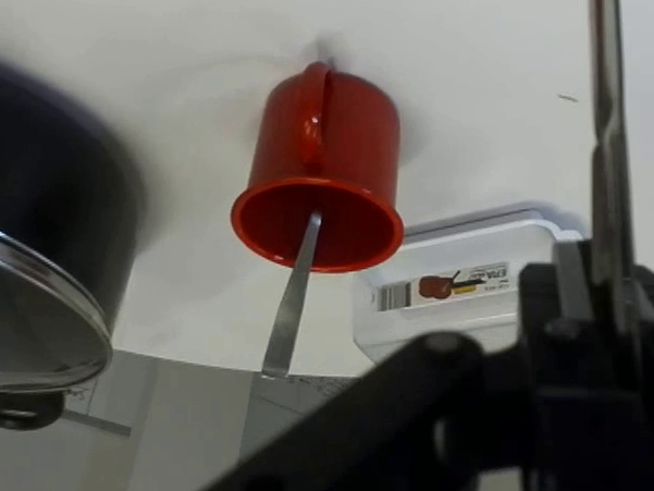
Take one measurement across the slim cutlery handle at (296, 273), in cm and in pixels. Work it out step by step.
Physical size ≈ 9.4 cm
Edges: (273, 378), (310, 216)
Apparent size = √((310 - 273)² + (378 - 216)²) = 166 px
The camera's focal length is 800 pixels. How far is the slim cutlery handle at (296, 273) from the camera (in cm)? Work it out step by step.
Depth = focal length · physical size / apparent size = 800 · 9.4 / 166 = 45.3 cm
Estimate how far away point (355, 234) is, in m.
0.449
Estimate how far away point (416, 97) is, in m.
0.446
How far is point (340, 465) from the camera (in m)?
0.095
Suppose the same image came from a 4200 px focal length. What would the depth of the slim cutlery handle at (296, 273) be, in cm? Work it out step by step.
Depth = focal length · physical size / apparent size = 4200 · 9.4 / 166 = 237.8 cm
